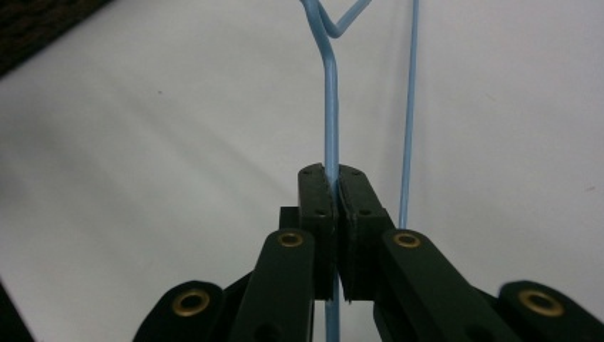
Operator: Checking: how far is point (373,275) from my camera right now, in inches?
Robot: 2.9 inches
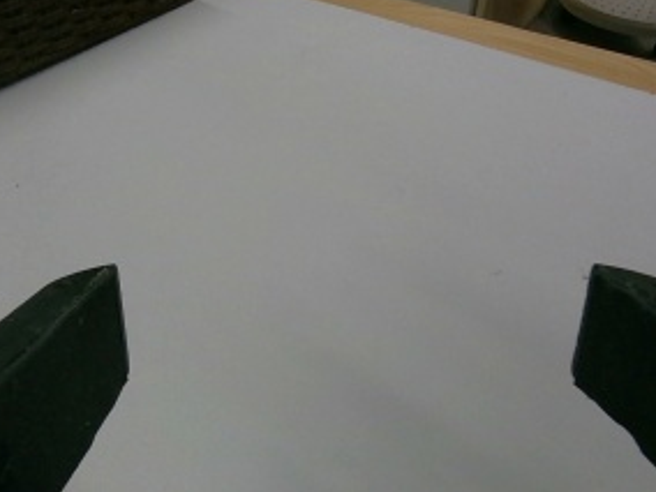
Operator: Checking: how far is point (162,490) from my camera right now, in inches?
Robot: 7.3 inches
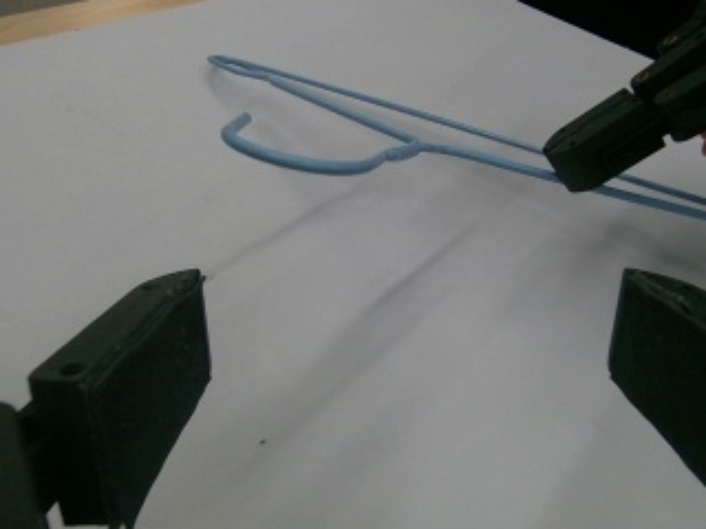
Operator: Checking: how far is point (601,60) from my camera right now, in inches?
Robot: 16.7 inches
